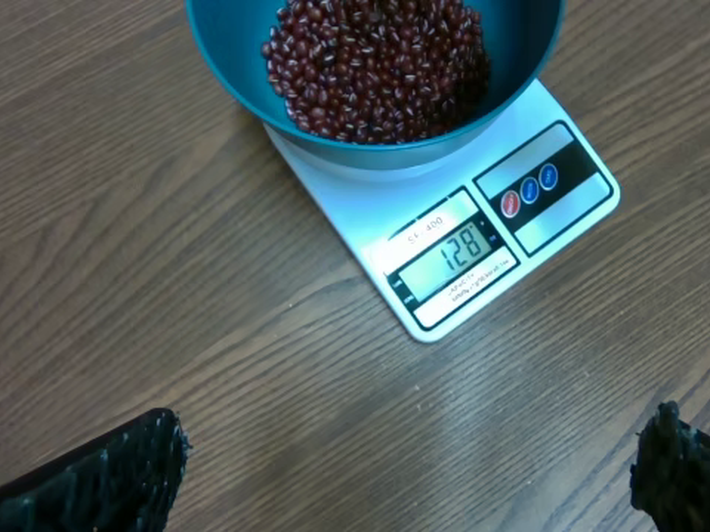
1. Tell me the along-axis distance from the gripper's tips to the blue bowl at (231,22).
19.2 centimetres
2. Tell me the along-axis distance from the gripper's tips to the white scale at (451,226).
18.5 centimetres
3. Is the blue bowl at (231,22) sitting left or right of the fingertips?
left
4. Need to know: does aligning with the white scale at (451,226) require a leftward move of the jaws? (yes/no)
no
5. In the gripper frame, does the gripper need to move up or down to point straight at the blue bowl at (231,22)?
up
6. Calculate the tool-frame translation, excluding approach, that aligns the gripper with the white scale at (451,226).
right by 1.8 centimetres, down by 2.7 centimetres
